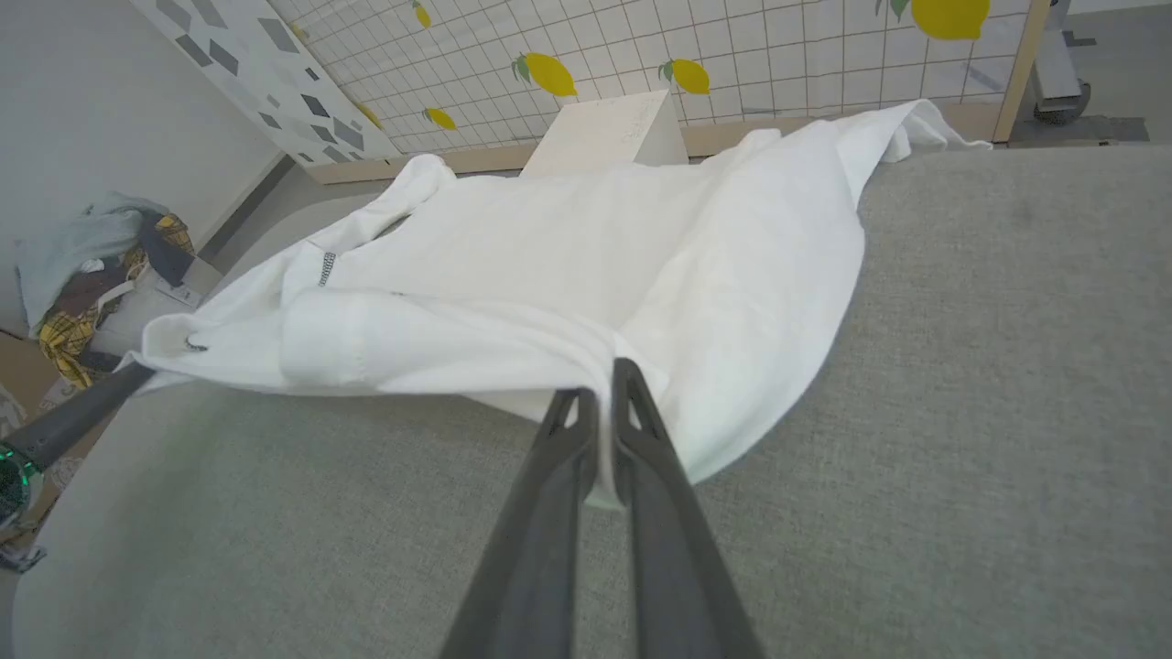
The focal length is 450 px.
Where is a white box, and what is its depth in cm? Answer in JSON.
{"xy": [610, 133], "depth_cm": 76.0}
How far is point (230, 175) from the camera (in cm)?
169.0
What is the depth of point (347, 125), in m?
1.21
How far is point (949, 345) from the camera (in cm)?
16.4
